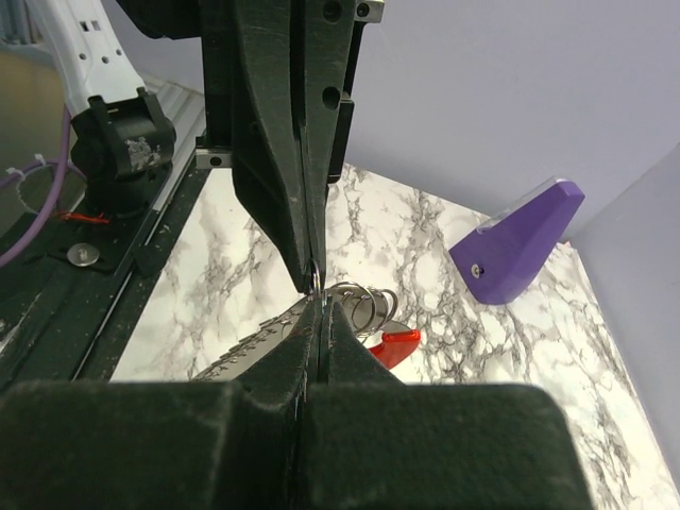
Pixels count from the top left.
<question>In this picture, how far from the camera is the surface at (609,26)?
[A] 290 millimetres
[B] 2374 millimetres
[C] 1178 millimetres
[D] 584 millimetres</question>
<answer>D</answer>
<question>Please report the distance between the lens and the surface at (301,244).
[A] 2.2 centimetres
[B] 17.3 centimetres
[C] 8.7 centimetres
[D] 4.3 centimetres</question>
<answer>B</answer>
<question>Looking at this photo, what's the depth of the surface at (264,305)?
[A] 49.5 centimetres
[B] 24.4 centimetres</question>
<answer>A</answer>
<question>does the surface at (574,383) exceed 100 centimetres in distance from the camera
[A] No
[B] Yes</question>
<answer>A</answer>
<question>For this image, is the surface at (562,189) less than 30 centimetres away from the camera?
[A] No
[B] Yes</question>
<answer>A</answer>
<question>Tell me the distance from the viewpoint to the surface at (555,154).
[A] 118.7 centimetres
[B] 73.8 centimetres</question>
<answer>B</answer>
